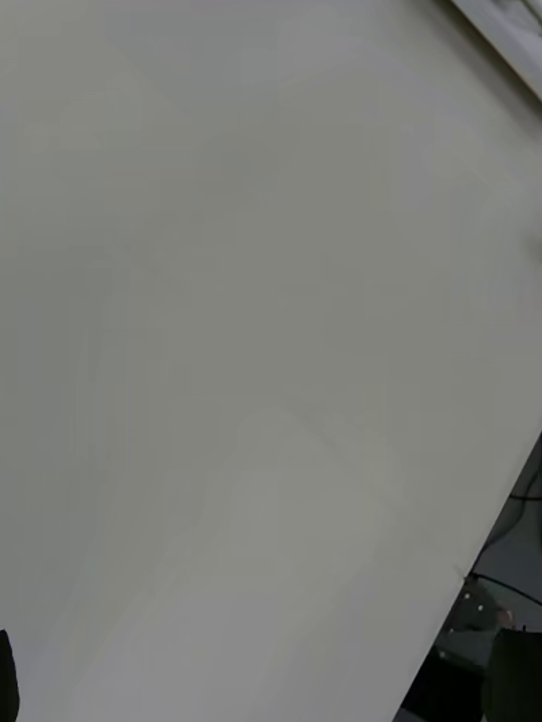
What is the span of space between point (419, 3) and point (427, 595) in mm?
598

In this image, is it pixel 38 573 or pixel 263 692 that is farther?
pixel 263 692

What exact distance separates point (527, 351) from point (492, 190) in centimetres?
17.1

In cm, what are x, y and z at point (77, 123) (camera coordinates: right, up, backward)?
(-14.0, 17.2, -38.5)

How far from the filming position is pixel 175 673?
1.006ft

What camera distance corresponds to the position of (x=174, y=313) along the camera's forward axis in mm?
372

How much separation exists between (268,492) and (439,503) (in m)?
0.147

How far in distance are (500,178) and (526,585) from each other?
3.935ft

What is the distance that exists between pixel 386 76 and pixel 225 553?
0.473 m

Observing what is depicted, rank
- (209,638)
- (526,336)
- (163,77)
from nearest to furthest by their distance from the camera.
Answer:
(209,638) → (163,77) → (526,336)

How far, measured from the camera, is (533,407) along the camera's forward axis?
1.607ft

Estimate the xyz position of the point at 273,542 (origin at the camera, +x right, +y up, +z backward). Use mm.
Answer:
(1, -123, -354)

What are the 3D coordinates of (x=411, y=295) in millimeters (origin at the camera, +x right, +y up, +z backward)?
(121, 56, -467)

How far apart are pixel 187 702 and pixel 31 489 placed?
15.7 cm

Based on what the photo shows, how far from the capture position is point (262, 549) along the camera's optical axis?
1.147 ft

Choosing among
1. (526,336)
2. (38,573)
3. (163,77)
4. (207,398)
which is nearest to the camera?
(38,573)

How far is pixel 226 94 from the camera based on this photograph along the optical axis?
1.471ft

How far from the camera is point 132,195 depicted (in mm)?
386

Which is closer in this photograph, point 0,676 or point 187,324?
point 0,676

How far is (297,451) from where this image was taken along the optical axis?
0.381 m

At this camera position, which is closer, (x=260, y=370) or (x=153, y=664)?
(x=153, y=664)

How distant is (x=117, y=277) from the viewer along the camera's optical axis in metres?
0.364

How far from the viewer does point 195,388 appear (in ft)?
1.192
